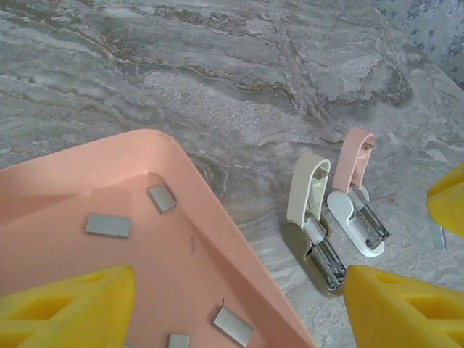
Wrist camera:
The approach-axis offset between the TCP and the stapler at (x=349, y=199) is 13.9 cm.
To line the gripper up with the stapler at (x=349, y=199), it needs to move 9.3 cm to the right.
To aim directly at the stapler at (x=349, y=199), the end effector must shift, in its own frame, down.
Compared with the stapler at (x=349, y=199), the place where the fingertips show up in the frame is lower.
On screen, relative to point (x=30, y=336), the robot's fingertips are higher.
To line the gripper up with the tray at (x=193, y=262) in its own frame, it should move 3.1 cm to the left and 6.7 cm down.
